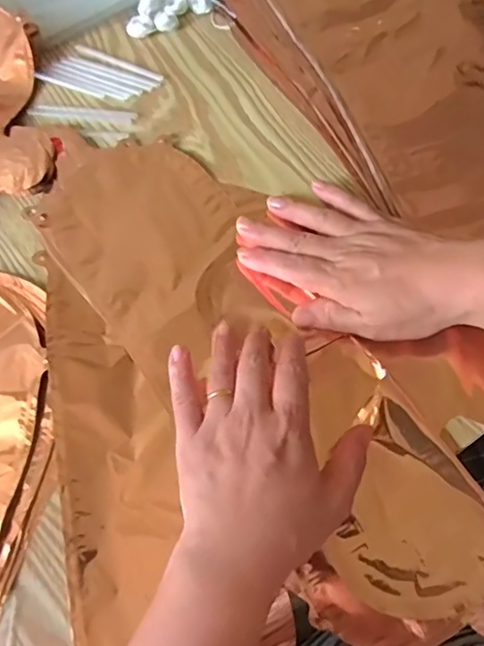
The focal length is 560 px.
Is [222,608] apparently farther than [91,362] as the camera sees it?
No

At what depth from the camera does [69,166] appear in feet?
1.464

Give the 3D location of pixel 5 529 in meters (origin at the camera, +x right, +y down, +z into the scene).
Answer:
(-0.136, 0.121, 0.346)

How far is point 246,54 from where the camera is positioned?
487 millimetres

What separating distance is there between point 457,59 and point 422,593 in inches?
16.41

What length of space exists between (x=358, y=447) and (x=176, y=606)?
136 mm

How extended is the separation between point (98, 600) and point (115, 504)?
5.2cm

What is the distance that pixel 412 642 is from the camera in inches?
12.22

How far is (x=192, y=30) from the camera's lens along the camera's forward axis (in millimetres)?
501

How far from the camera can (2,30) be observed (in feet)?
1.580

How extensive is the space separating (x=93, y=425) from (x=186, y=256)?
0.133m

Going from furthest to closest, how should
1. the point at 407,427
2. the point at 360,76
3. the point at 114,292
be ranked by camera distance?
the point at 360,76 > the point at 114,292 > the point at 407,427

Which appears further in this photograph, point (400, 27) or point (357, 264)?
point (400, 27)

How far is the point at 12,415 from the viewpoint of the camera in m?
0.367

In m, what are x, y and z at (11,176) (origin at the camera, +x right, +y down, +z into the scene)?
(-0.168, -0.108, 0.438)

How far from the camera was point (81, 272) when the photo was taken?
41.1cm

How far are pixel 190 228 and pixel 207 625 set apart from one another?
0.263m

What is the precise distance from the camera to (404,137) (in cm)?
43.9

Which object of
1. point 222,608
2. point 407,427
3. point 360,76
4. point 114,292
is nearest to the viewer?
point 222,608

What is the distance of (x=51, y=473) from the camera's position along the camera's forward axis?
1.162 ft

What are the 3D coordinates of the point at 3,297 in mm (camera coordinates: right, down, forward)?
(-160, -17, 403)

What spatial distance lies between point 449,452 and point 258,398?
130 millimetres
